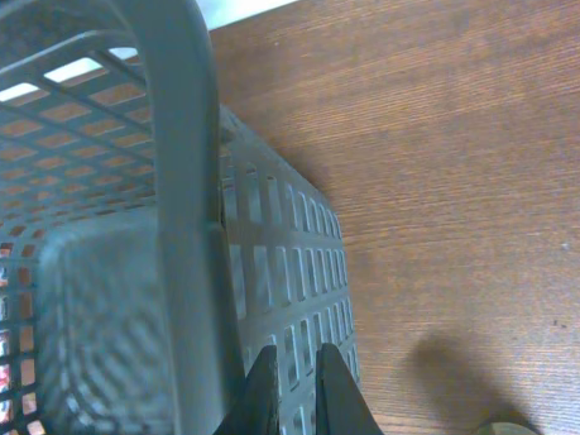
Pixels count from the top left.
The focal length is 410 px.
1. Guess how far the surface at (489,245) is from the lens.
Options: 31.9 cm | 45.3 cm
31.9 cm
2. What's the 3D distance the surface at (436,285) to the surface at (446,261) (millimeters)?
21 mm.
